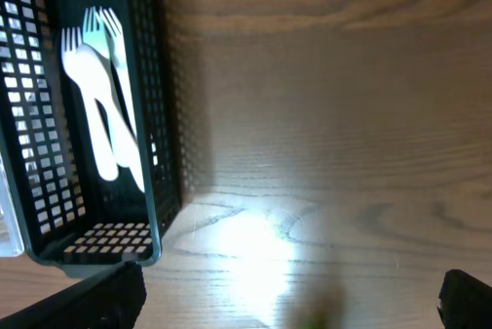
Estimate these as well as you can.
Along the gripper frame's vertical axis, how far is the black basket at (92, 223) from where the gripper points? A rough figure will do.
12 cm down
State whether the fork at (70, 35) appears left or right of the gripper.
Left
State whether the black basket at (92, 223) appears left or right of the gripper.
Left
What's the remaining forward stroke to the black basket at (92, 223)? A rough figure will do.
22 cm
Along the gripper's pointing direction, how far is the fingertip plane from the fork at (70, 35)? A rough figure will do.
27 cm
